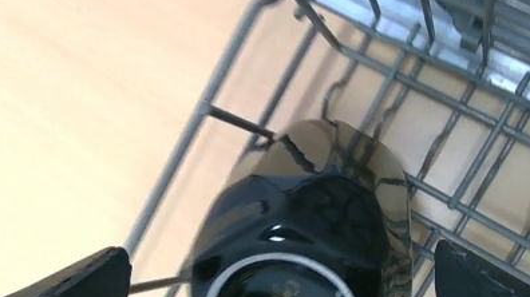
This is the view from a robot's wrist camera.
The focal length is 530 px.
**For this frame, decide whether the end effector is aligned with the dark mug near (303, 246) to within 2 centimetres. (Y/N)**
Y.

